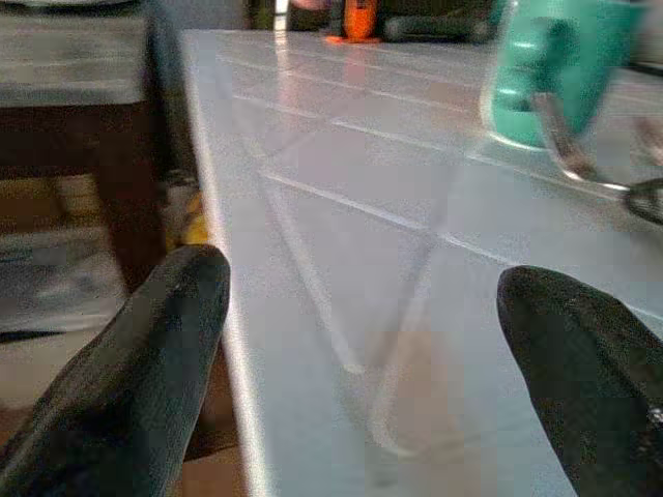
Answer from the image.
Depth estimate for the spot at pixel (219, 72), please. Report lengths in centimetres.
42.3
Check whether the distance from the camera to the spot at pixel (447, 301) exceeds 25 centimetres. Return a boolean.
False
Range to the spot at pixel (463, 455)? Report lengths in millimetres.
109
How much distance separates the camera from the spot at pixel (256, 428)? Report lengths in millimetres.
118
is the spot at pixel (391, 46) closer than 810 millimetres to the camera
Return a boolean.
True
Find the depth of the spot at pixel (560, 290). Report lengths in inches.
3.2
